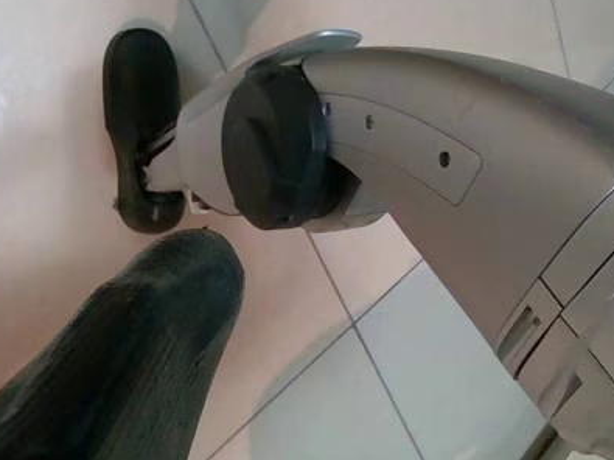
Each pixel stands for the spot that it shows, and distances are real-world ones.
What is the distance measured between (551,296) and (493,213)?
0.102ft

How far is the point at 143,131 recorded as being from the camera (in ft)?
1.964

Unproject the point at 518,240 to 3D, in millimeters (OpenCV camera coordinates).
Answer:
(61, 3, 177)

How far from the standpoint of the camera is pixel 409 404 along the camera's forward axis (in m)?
0.852

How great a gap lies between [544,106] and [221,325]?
13.0 cm

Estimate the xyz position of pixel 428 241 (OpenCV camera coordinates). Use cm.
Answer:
(4.3, 0.4, 22.0)

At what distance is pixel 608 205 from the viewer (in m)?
0.154

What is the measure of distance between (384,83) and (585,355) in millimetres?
127

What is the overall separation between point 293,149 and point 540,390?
0.149m

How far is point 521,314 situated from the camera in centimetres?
17.7

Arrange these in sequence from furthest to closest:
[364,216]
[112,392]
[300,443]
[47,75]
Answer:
[300,443] > [47,75] > [364,216] > [112,392]

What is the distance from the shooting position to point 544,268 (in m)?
0.169

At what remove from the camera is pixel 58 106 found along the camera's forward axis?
1.859 feet

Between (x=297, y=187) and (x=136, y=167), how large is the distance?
362 mm

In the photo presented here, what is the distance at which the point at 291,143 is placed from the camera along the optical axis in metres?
0.276

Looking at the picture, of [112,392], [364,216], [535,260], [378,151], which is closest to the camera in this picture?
[112,392]

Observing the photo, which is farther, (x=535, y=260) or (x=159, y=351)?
(x=535, y=260)

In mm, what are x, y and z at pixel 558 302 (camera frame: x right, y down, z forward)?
(68, 20, 165)

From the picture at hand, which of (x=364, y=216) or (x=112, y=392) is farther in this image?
(x=364, y=216)

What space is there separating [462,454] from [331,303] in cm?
36.3

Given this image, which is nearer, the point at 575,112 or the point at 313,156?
the point at 575,112

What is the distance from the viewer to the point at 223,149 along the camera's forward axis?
0.325 m

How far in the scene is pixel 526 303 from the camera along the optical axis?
17.5 cm
